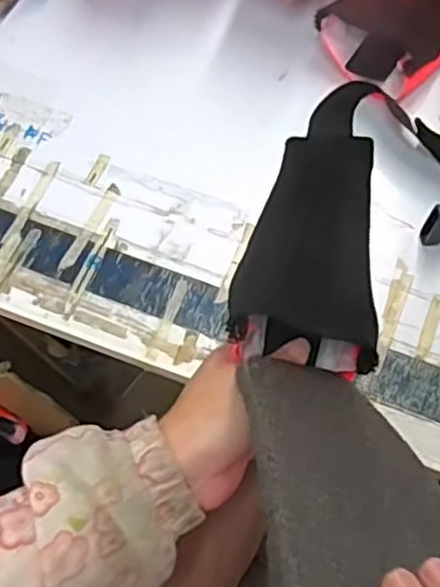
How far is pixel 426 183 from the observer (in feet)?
1.898

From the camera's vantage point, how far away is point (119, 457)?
0.387 metres

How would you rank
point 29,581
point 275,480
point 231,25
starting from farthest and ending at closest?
point 231,25
point 29,581
point 275,480

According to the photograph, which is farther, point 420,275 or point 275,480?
point 420,275

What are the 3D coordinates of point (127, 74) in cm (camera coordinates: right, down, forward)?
(-8.1, -19.4, 63.2)

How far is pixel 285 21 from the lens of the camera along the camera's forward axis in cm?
65.4

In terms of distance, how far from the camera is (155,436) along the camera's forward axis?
395mm

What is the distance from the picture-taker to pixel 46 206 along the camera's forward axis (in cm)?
57.4

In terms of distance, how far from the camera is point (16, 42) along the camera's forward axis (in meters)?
0.647

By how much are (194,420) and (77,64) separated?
377 mm

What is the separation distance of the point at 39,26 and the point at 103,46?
0.063 meters

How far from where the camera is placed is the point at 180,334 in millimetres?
528

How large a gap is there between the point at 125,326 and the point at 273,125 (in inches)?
8.46

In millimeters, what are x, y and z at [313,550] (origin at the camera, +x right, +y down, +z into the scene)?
(36, 98, 278)

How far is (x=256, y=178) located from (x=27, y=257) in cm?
18.8

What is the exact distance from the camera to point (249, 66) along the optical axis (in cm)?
63.6

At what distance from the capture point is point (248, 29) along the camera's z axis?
0.655 metres

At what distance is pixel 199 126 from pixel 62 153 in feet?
0.379

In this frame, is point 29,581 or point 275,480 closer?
point 275,480

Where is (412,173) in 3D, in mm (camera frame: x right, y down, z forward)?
(160, -100, 583)

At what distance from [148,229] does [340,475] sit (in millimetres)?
297

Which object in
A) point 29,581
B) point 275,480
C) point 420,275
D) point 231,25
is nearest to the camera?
point 275,480
